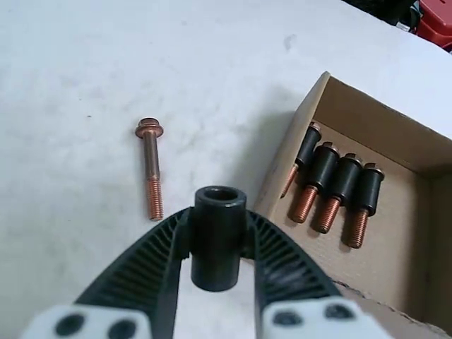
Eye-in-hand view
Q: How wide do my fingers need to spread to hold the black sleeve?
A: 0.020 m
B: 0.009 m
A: A
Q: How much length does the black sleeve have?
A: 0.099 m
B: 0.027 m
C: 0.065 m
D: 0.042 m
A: D
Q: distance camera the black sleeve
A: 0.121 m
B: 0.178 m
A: A
